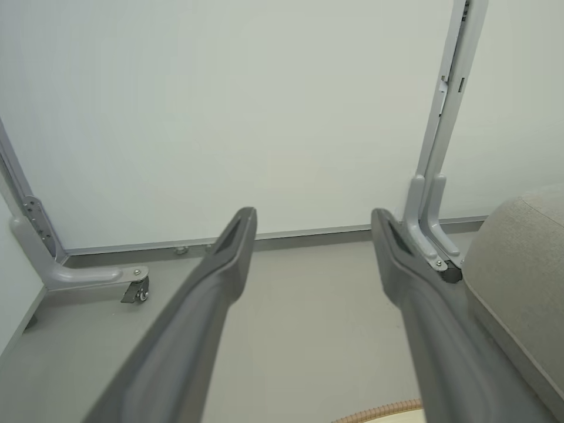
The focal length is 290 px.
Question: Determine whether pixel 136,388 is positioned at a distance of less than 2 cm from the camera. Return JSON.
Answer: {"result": false}

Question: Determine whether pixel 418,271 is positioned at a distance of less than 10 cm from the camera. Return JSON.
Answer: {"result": true}

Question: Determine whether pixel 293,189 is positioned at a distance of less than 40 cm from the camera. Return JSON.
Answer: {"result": false}

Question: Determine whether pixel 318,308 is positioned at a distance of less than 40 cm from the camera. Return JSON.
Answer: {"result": false}

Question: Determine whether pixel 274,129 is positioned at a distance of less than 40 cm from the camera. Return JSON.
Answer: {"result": false}

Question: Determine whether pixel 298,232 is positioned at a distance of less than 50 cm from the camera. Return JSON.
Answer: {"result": false}

